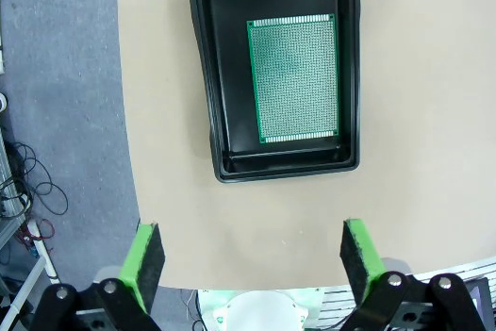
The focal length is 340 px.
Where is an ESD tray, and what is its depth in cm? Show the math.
Position in the image: (223, 81)
Endpoints: (204, 78), (359, 63)
Apparent size = sqrt((359 - 204)^2 + (78 - 63)^2) = 156 px
Physical size: about 13.1 cm
Depth = focal length * physical size / apparent size = 340 * 13.1 / 156 = 28.6 cm
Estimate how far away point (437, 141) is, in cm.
34.3
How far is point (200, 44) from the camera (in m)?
0.268
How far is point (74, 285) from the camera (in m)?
1.575
